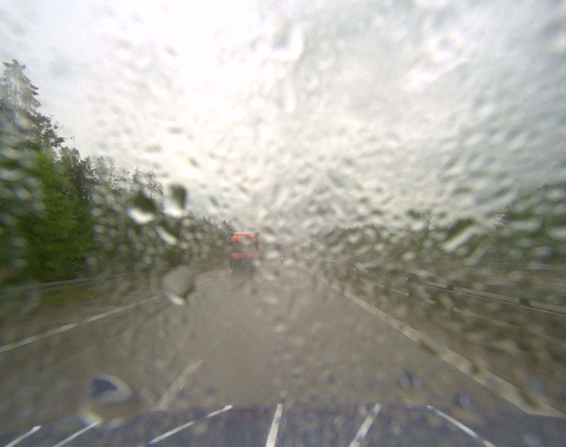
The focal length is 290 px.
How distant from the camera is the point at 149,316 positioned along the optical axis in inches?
319

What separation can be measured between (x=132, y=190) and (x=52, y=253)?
5965cm

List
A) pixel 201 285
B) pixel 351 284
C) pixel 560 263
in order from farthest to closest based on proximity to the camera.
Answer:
pixel 560 263
pixel 201 285
pixel 351 284

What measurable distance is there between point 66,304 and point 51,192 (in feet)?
16.5

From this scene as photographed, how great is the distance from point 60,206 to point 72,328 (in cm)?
887

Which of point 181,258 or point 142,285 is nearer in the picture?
point 142,285

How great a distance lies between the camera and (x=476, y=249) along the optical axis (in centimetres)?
3075

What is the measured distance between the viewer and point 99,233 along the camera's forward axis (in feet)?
56.4

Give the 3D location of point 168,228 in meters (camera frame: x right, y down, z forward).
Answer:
(-10.96, 0.65, 27.88)

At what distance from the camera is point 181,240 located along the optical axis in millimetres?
33518

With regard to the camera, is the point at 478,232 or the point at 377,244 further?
the point at 377,244

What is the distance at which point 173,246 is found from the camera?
93.9 feet

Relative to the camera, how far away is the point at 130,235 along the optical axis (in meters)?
21.9

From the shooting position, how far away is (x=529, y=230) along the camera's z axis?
22562 millimetres

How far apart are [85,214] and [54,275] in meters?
5.04

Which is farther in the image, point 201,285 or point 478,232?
point 478,232

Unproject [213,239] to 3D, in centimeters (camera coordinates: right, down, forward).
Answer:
(-1170, 288, 4933)

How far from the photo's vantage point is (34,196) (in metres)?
11.0

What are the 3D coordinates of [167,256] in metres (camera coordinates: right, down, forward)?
(-11.29, 3.35, 28.17)

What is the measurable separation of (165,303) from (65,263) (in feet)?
20.9

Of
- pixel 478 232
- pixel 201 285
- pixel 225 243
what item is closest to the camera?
pixel 201 285

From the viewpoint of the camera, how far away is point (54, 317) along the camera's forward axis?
325 inches

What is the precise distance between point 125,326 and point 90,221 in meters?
12.5
